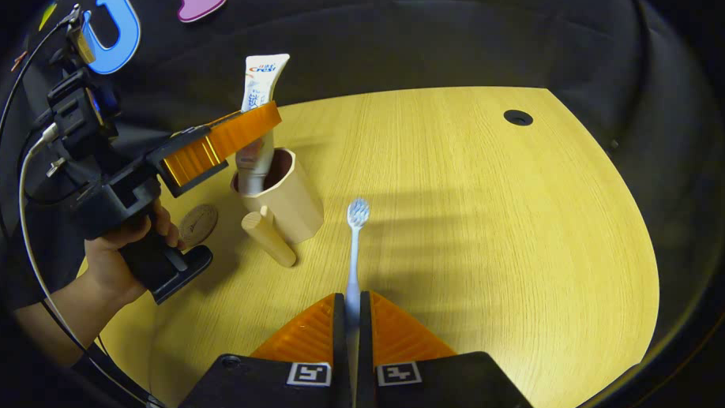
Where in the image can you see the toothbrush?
[354, 243]

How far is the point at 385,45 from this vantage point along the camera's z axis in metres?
0.361

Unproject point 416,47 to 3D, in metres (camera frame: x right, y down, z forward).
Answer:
(0.100, -0.308, 0.358)

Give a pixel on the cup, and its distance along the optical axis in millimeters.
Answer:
(285,196), 235 millimeters

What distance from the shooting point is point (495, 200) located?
272 mm

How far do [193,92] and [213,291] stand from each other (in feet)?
1.728

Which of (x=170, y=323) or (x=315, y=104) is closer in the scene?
(x=170, y=323)

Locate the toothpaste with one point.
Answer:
(260, 81)

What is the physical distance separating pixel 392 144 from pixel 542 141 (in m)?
0.244

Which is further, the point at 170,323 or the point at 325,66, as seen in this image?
the point at 325,66

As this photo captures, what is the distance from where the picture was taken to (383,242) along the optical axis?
273 millimetres

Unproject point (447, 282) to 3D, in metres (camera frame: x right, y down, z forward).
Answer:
(0.083, 0.087, 0.228)

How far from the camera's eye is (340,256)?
273mm

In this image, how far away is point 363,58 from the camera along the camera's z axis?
0.392m

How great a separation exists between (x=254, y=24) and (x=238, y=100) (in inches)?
9.27

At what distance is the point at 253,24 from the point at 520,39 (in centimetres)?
48.3

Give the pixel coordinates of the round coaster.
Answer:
(198, 223)

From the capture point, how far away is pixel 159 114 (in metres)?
0.510

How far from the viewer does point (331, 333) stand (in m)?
0.096

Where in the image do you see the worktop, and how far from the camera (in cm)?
(475,211), 26.9 cm

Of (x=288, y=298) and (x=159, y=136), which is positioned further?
(x=159, y=136)

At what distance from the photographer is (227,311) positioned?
247 mm
